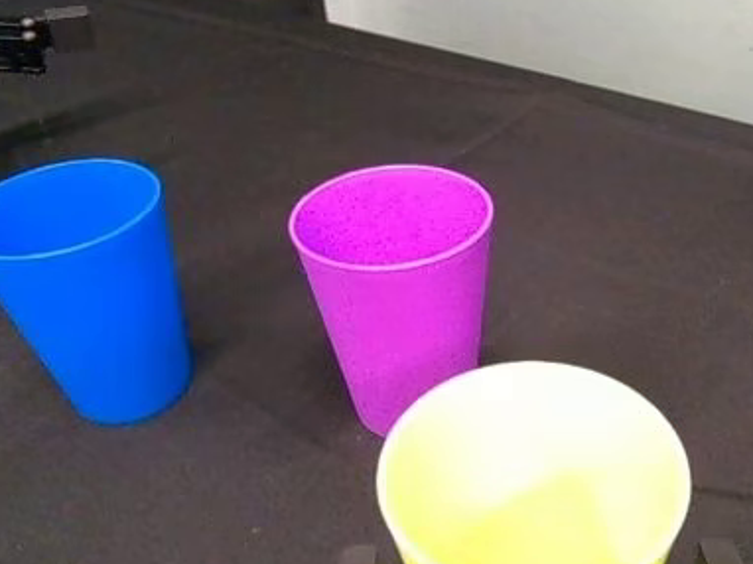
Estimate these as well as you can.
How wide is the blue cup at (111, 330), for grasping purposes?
That'd be about 5.7 cm.
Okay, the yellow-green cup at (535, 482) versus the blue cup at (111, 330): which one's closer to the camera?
The yellow-green cup is closer to the camera.
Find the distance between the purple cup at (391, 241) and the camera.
I'd estimate 28.1 cm.
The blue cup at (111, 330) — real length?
It's about 9.4 cm long.
